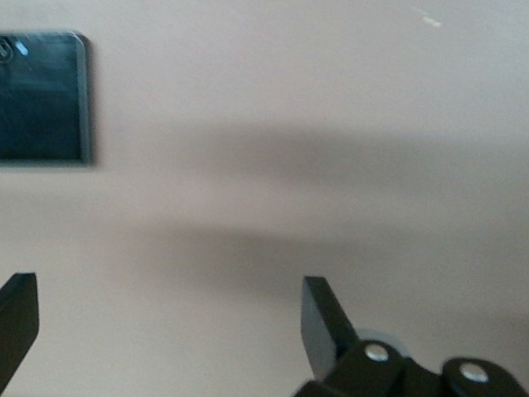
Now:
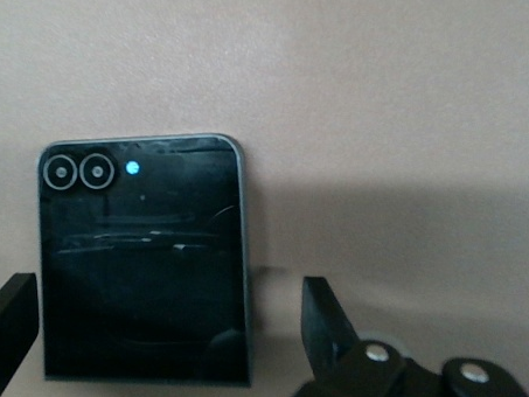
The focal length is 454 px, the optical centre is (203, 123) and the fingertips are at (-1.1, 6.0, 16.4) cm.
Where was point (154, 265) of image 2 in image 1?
[34, 108]
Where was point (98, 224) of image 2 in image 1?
[1, 81]
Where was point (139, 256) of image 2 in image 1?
[26, 102]
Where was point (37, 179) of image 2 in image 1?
out of view
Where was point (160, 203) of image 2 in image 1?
[40, 72]
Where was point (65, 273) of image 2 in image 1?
out of view
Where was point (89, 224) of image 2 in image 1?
out of view
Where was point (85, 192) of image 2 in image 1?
out of view
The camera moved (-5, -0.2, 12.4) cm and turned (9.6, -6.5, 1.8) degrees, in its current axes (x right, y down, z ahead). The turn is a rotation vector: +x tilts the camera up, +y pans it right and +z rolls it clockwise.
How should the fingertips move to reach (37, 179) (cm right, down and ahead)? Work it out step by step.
Same point in image 1: out of view, so can't triangulate
Estimated depth ≈ 15.9 cm
Right of the camera = (x − centre x) × depth / focal length = (37 − 203) × 15.9 / 454 = -5.8 cm
Down from the camera = (y − centre y) × depth / focal length = (179 − 123) × 15.9 / 454 = 2.0 cm
From the fingertips = (right, down, depth) − fingertips = (-5.8, 2.0, 15.9) − (-1.1, 6.0, 16.4) = (-4.7, -4.0, -0.5) cm
Between the fingers? no
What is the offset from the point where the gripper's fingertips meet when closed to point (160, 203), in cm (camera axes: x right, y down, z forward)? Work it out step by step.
Same point in image 1: (40, 72)
Lens distortion: small
Corrected for the turn = (40, 72) rotated by (-9.6, 6.5, -1.8) degrees = (96, 153)
Shift in x = 96 − 160 = -64 px
Pixels from centre = 96 − 203 = -107 px
Depth = (focal length × move right − pixels from centre × move ahead) / shift = (454 × (-5) − (-107) × 12.4) / (-64) = (-2270 − (-1326.8)) / (-64) = -943.2 / (-64) = 14.7 cm
Right of the camera = (x − centre x) × depth / focal length = (160 − 203) × 14.7 / 454 = -1.4 cm
Down from the camera = (y − centre y) × depth / focal length = (203 − 123) × 14.7 / 454 = 2.6 cm
From the fingertips = (right, down, depth) − fingertips = (-1.4, 2.6, 14.7) − (-1.1, 6.0, 16.4) = (-0.3, -3.4, -1.7) cm
Between the fingers? no
